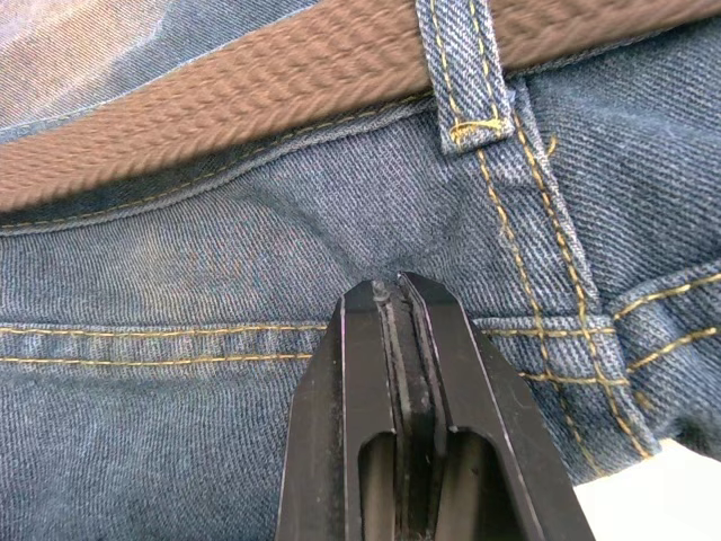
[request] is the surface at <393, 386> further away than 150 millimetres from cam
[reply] no
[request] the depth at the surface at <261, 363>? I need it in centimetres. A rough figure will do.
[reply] Close to 10 centimetres.
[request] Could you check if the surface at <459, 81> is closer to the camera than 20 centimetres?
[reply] yes
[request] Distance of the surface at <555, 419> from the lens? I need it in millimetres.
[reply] 77 millimetres.
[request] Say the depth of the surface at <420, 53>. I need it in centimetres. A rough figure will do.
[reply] The depth is 8 centimetres.
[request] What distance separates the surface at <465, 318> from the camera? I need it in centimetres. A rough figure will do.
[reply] Estimated at 7 centimetres.
